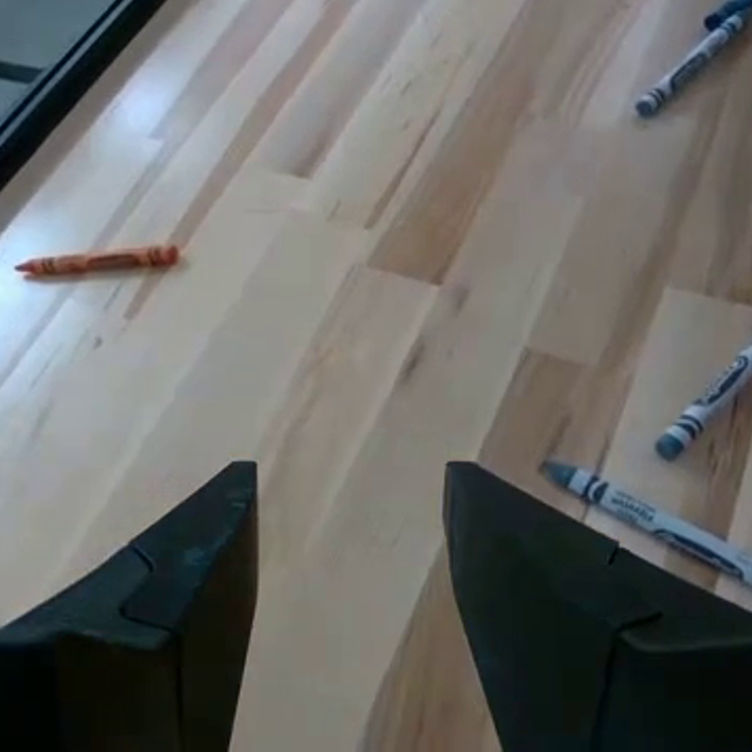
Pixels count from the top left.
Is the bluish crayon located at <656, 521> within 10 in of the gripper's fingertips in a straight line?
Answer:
Yes
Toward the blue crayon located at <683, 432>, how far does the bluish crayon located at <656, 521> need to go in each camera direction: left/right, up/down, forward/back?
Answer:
Right by 0.7 in / up by 1.2 in / forward by 0.5 in
